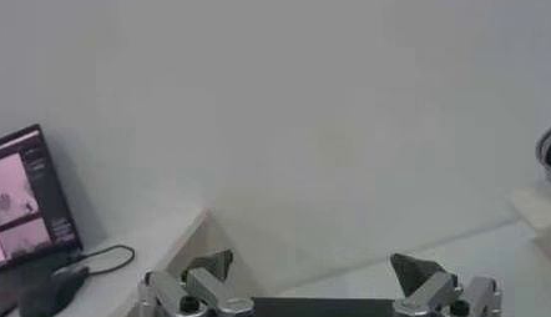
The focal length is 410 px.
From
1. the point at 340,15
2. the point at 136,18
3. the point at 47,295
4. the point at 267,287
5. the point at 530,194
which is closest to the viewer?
the point at 530,194

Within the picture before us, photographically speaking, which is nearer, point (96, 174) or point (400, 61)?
point (400, 61)

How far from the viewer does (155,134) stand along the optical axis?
0.771m

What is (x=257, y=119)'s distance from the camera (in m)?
0.733

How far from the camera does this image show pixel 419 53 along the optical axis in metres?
0.665

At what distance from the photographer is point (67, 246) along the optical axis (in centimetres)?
80.0

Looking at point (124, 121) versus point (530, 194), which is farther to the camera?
point (124, 121)

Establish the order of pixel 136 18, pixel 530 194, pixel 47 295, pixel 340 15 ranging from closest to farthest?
pixel 530 194, pixel 47 295, pixel 340 15, pixel 136 18

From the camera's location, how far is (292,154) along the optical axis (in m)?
0.736

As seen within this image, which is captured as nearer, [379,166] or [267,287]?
[379,166]

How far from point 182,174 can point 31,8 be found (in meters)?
0.402

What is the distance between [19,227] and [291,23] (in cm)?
64.8

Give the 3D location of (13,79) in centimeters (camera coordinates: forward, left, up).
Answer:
(79.6, 49.5, 14.9)

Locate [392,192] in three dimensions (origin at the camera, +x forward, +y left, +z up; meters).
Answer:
(0.721, -0.208, -0.061)

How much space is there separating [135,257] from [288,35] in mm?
434

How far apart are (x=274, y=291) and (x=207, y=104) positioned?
377 millimetres

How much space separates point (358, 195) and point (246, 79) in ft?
0.938

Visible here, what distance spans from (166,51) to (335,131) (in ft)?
1.085

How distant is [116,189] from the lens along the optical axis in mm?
808

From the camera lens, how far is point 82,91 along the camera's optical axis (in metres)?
0.778

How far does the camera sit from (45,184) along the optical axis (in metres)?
0.796

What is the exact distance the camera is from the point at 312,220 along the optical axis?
0.755m

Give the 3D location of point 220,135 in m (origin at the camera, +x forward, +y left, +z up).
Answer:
(0.751, 0.100, 0.042)
